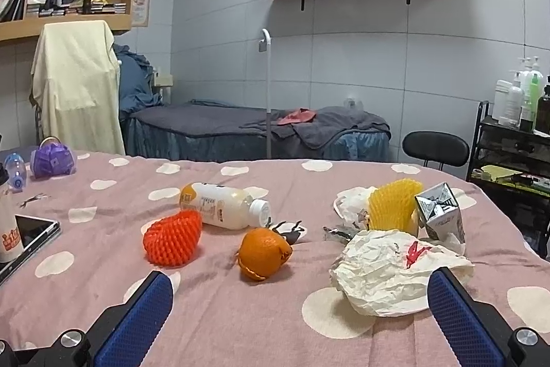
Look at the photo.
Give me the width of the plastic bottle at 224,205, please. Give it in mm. 62 mm
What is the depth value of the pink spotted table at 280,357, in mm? 222 mm
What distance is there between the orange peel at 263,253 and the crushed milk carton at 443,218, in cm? 21.2 cm
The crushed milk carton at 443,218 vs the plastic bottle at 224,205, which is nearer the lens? the crushed milk carton
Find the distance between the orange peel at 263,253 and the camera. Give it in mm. 325 mm
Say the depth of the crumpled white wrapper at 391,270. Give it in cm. 28.9 cm
